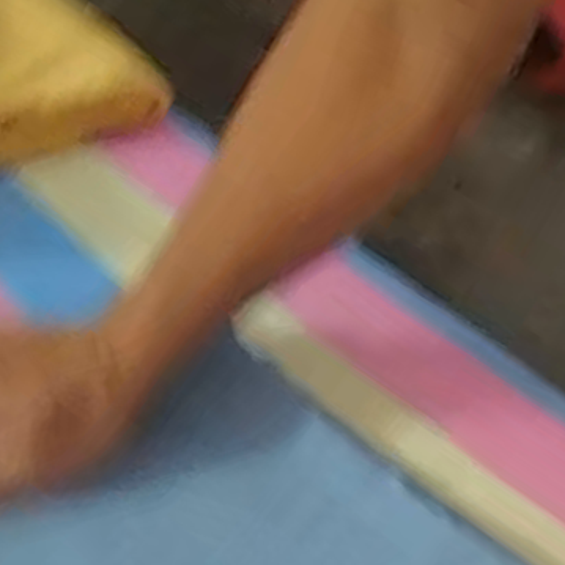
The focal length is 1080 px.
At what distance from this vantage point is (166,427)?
46.0 cm

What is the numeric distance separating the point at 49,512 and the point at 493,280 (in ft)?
3.115

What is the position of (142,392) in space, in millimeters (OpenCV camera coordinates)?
(-60, 47, 459)

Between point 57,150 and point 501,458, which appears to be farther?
point 57,150

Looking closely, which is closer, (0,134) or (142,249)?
(0,134)

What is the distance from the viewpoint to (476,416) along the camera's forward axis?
537 millimetres

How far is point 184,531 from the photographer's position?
1.480ft

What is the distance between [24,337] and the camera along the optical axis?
0.481 m

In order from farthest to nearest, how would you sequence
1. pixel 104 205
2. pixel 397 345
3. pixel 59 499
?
pixel 104 205, pixel 397 345, pixel 59 499

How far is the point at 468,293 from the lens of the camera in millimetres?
1317

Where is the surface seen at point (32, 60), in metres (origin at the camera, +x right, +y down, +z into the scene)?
(-0.159, -0.141, 0.673)

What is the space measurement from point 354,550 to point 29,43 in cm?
41.1

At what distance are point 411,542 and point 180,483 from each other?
99 mm

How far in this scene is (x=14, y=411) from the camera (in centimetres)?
46.8

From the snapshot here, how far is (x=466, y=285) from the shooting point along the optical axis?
51.98 inches

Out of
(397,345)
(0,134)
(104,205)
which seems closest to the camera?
(397,345)

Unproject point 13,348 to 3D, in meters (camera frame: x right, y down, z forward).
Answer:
(-0.121, 0.030, 0.479)

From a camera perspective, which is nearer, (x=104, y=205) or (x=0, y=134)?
(x=0, y=134)

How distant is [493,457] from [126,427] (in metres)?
0.187

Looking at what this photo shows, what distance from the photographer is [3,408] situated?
1.542ft

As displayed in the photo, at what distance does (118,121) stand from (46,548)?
0.309 m

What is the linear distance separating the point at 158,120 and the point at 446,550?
0.346 m

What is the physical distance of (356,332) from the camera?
20.43 inches
